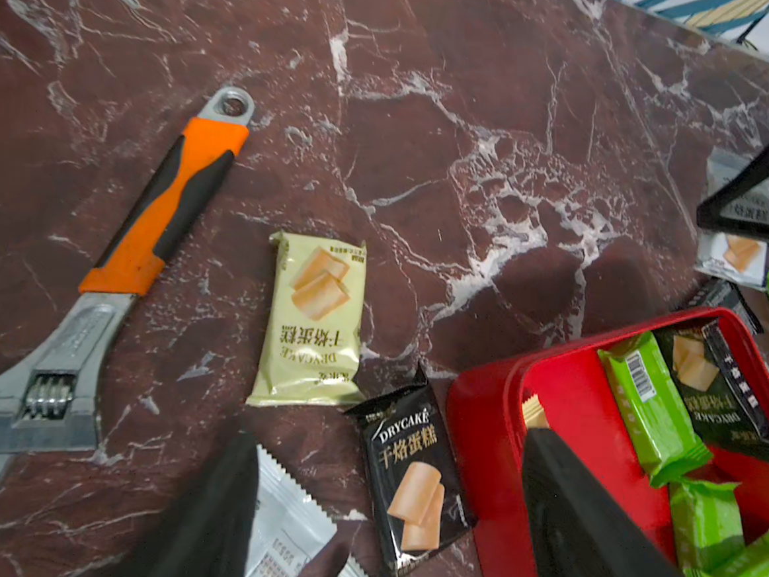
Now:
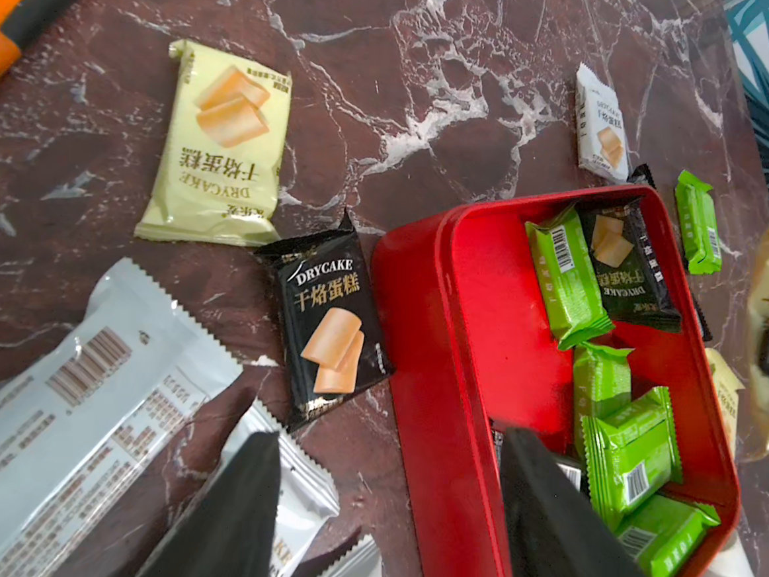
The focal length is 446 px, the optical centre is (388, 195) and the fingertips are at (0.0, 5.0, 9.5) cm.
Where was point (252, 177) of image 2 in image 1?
[338, 342]
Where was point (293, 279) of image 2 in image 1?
[377, 437]
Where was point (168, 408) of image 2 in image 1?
[277, 571]
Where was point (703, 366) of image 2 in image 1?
out of view
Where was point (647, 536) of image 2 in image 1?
out of view
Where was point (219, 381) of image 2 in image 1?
[317, 541]
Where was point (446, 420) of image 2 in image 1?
[527, 576]
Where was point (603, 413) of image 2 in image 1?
[710, 563]
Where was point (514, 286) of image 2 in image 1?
[594, 417]
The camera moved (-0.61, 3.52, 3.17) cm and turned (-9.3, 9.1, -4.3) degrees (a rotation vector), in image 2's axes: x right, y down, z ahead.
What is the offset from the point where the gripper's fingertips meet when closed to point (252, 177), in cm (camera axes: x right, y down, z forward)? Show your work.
Match in image 1: (338, 342)
Lens distortion: small, but non-square pixels can throw off triangulation
Depth ≈ 18.4 cm
Right of the camera = (x - centre x) · depth / focal length = (252 - 388) · 18.4 / 446 = -5.6 cm
Down from the camera = (y - centre y) · depth / focal length = (177 - 195) · 18.4 / 446 = -0.7 cm
Offset = (right, down, depth) - fingertips = (-5.6, -0.7, 18.4) - (0.0, 5.0, 9.5) = (-5.6, -5.7, 8.9) cm
Between the fingers? no
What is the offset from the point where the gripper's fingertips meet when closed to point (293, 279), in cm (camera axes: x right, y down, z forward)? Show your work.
Match in image 1: (377, 437)
Lens distortion: small, but non-square pixels can throw off triangulation
Depth ≈ 17.8 cm
Right of the camera ≈ -3.8 cm
Down from the camera ≈ 3.1 cm
Offset = (right, down, depth) - fingertips = (-3.8, 3.1, 17.8) - (0.0, 5.0, 9.5) = (-3.8, -1.9, 8.3) cm
Between the fingers? no
